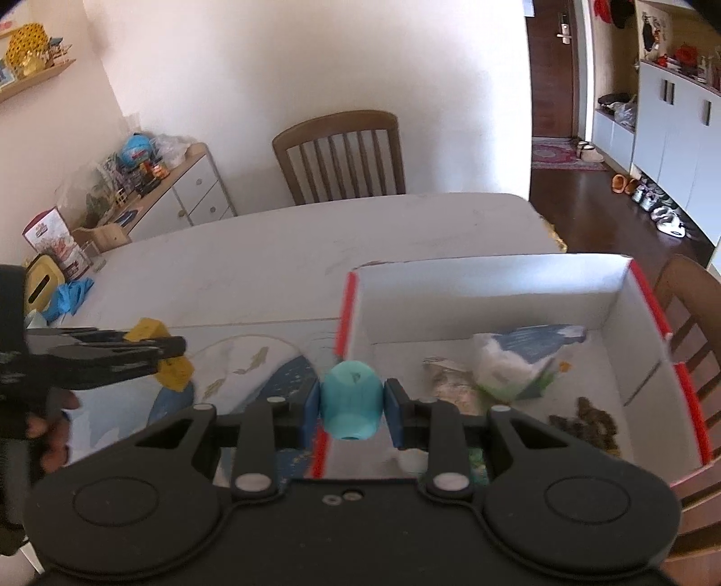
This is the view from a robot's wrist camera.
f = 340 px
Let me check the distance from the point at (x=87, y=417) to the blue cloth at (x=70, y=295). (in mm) 418 millimeters.
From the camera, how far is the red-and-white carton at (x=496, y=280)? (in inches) 11.5 inches.
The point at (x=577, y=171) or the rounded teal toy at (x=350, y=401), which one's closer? The rounded teal toy at (x=350, y=401).
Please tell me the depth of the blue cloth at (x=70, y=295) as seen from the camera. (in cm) 61.2 centimeters.
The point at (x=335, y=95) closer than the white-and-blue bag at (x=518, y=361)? No.
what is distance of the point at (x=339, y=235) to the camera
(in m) 0.547 meters.
